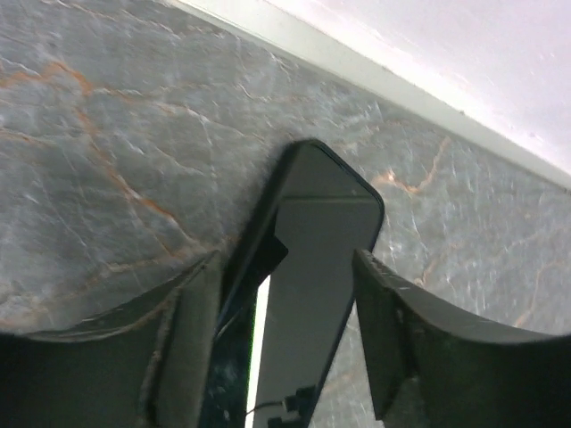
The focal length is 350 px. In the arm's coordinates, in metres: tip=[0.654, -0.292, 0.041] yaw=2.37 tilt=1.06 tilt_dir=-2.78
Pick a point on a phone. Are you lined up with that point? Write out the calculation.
Phone: pixel (288, 299)
Where the gripper would land if lowered straight down: (262, 255)
Error right in the picture ≈ 0.017 m
Error up in the picture ≈ -0.023 m
Picture right, in the arm's axes = (cos(yaw), sin(yaw)) = (cos(2.37), sin(2.37)) = (-0.717, 0.697)
Picture up, in the arm's axes = (-sin(yaw), cos(yaw)) = (-0.697, -0.717)
Move = error right · picture right + error up · picture up = 0.017 · (-0.717, 0.697) + (-0.023) · (-0.697, -0.717) = (0.004, 0.028) m
Goal = tip + move = (0.654, -0.292) + (0.004, 0.028) = (0.658, -0.264) m
Length of the move = √(0.004² + 0.028²) = 0.028 m
Lined up (within 0.02 m)? 0.028 ≥ 0.02, so no
